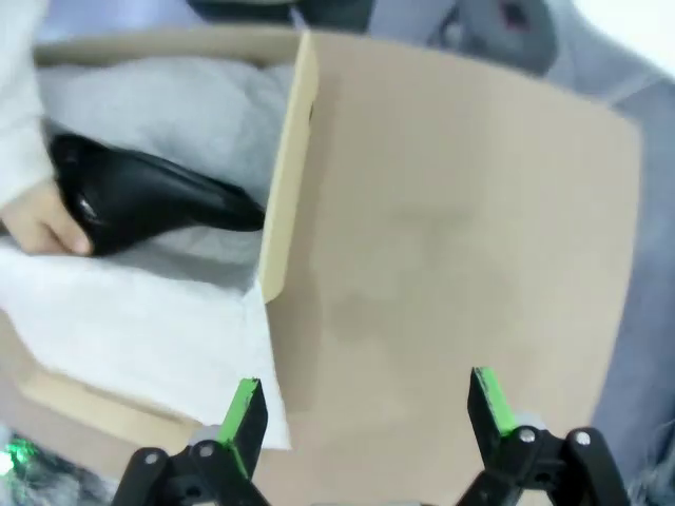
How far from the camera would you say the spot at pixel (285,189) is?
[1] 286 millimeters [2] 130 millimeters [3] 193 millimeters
[1]
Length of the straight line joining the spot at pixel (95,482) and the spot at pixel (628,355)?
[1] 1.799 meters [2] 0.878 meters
[1]
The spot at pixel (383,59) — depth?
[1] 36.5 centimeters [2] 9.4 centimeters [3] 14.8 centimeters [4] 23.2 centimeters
[1]
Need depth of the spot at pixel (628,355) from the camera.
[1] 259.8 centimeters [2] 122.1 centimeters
[2]
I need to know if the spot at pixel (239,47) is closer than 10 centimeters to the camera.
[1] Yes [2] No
[2]
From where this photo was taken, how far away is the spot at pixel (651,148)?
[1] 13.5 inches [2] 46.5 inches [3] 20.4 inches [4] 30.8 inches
[2]
